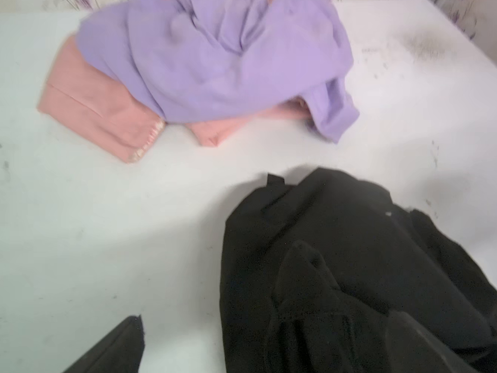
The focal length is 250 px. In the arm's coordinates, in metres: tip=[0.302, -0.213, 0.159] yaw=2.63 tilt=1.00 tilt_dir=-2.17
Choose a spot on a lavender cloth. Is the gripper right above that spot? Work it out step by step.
Lavender cloth: at (211, 54)
Going straight down, the gripper lands at: (246, 337)
Gap right in the image ≈ -0.047 m
Gap up in the image ≈ 0.234 m
Image right, in the arm's axes = (cos(yaw), sin(yaw)) = (cos(2.63), sin(2.63)) = (-0.872, 0.490)
Image up, in the arm's axes = (-sin(yaw), cos(yaw)) = (-0.490, -0.872)
Move = gap right × image right + gap up × image up = -0.047 × (-0.872, 0.490) + 0.234 × (-0.490, -0.872) = (-0.074, -0.227) m
Goal = tip + move = (0.302, -0.213) + (-0.074, -0.227) = (0.228, -0.440) m
Length of the move = √((-0.074)² + (-0.227)²) = 0.239 m
Lined up (within 0.02 m)? 0.239 ≥ 0.02, so no
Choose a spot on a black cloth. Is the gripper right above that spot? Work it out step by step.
Black cloth: at (358, 262)
Going straight down, the gripper lands at: (246, 337)
Gap right in the image ≈ 0.082 m
Gap up in the image ≈ 0.046 m
Image right, in the arm's axes = (cos(yaw), sin(yaw)) = (cos(2.63), sin(2.63)) = (-0.872, 0.490)
Image up, in the arm's axes = (-sin(yaw), cos(yaw)) = (-0.490, -0.872)
Move = gap right × image right + gap up × image up = 0.082 × (-0.872, 0.490) + 0.046 × (-0.490, -0.872) = (-0.094, 0.000) m
Goal = tip + move = (0.302, -0.213) + (-0.094, 0.000) = (0.208, -0.213) m
Length of the move = √((-0.094)² + 0.000²) = 0.094 m
Lined up (within 0.02 m)? 0.094 ≥ 0.02, so no
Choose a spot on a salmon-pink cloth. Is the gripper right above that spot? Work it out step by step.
Salmon-pink cloth: at (87, 100)
Going straight down, the gripper lands at: (246, 337)
Gap right in the image ≈ -0.188 m
Gap up in the image ≈ 0.222 m
Image right, in the arm's axes = (cos(yaw), sin(yaw)) = (cos(2.63), sin(2.63)) = (-0.872, 0.490)
Image up, in the arm's axes = (-sin(yaw), cos(yaw)) = (-0.490, -0.872)
Move = gap right × image right + gap up × image up = -0.188 × (-0.872, 0.490) + 0.222 × (-0.490, -0.872) = (0.055, -0.286) m
Goal = tip + move = (0.302, -0.213) + (0.055, -0.286) = (0.357, -0.499) m
Length of the move = √(0.055² + (-0.286)²) = 0.291 m
Lined up (within 0.02 m)? 0.291 ≥ 0.02, so no
